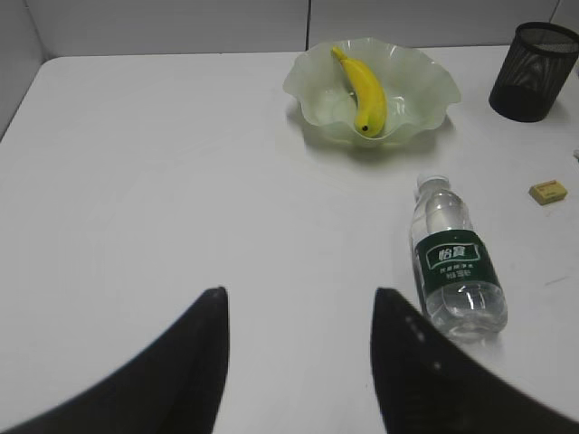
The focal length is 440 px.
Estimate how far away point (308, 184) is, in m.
0.497
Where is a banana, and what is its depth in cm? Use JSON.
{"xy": [373, 108], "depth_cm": 51.6}
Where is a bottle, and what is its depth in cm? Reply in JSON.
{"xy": [461, 294], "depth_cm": 35.3}
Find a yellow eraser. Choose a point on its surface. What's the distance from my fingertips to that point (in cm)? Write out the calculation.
Where the fingertips would meet: at (297, 318), depth ≈ 12.0 cm
Yellow eraser: at (549, 192), depth ≈ 48.5 cm
Ahead = object depth - fingertip depth = 48.5 - 12.0 = 36.5 cm
Right of the fingertips ≈ 27.9 cm
Down from the fingertips ≈ -4.1 cm
Total distance = √(ahead² + right² + down²) = √(36.5² + 27.9² + (-4.1)²) = 46.1 cm
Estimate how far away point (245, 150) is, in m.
0.535
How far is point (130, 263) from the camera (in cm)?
41.9
